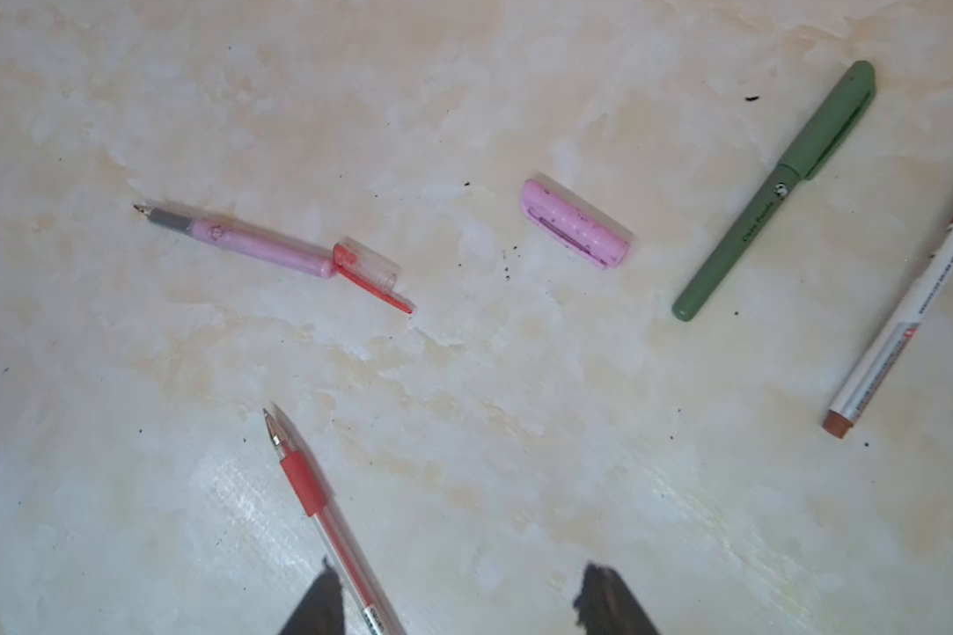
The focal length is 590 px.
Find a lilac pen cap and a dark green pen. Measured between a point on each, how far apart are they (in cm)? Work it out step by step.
Lilac pen cap: pixel (551, 208), depth ≈ 28.4 cm
Dark green pen: pixel (844, 105), depth ≈ 26.8 cm
Difference in the image plane ≈ 13.7 cm
Depth difference = 28.4 - 26.8 = 1.6 cm
Distance = sqrt(difference in the image plane^2 + depth difference^2) = sqrt(13.7^2 + 1.6^2) = 13.8 cm
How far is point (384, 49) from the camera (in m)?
0.326
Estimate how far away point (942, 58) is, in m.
0.275
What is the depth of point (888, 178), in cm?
27.1
